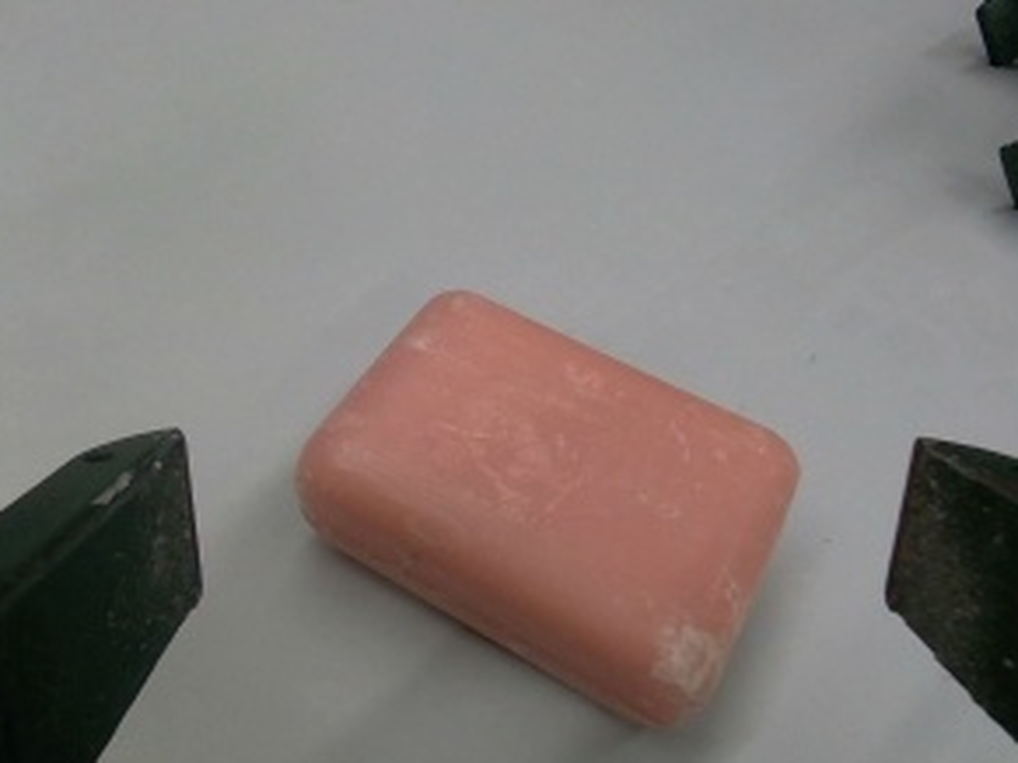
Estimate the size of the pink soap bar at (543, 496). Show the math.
Actual size ≈ 7.3 cm
Opposite edges: (347, 398), (750, 600)
Size in pixels = √((750 - 347)² + (600 - 398)²) = 451 px
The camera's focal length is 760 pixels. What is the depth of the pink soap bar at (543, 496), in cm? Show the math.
Depth = focal length × actual size / size in pixels = 760 × 7.3 / 451 = 12.3 cm
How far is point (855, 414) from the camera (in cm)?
17.1
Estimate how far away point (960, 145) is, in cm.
23.1
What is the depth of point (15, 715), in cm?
6.1
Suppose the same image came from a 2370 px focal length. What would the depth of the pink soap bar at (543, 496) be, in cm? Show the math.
Depth = focal length × actual size / size in pixels = 2370 × 7.3 / 451 = 38.4 cm
